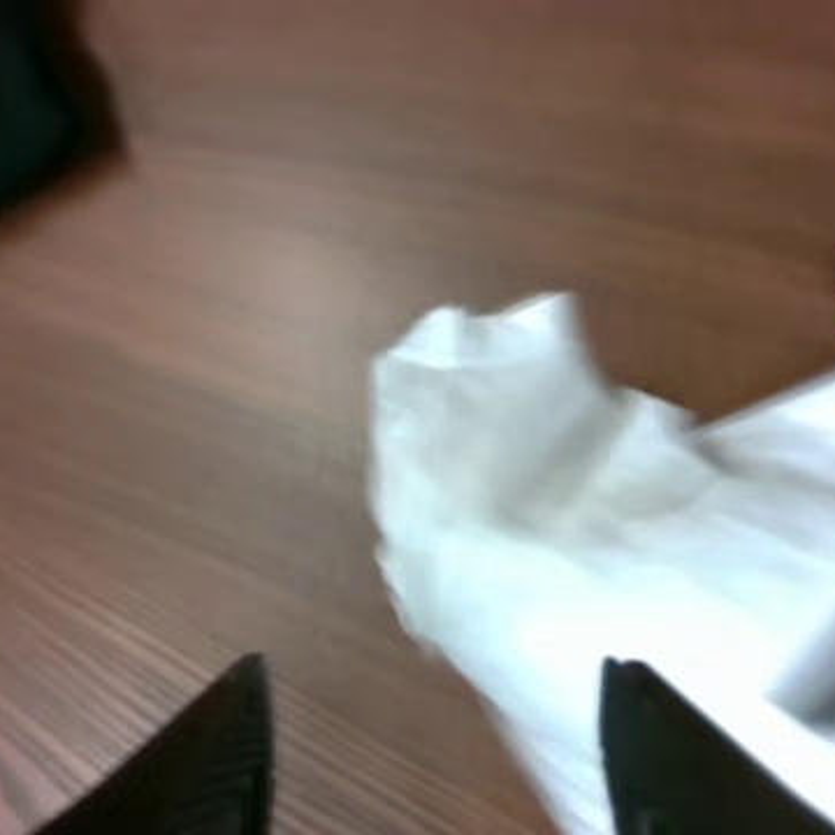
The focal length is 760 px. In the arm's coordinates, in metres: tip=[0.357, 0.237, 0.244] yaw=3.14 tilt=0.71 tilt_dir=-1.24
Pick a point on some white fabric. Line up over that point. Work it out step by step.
White fabric: at (604, 532)
Spot straight below the gripper: (596, 629)
Gap right in the picture ≈ 0.004 m
Gap up in the picture ≈ 0.036 m
Picture right, in the arm's axes = (cos(yaw), sin(yaw)) = (cos(3.14), sin(3.14)) = (-1.000, 0.002)
Picture up, in the arm's axes = (-sin(yaw), cos(yaw)) = (-0.002, -1.000)
Move = gap right × picture right + gap up × picture up = 0.004 × (-1.000, 0.002) + 0.036 × (-0.002, -1.000) = (-0.004, -0.036) m
Goal = tip + move = (0.357, 0.237) + (-0.004, -0.036) = (0.353, 0.201) m
Length of the move = √((-0.004)² + (-0.036)²) = 0.036 m
Lined up to begin with (within 0.02 m)? 0.036 ≥ 0.02, so no
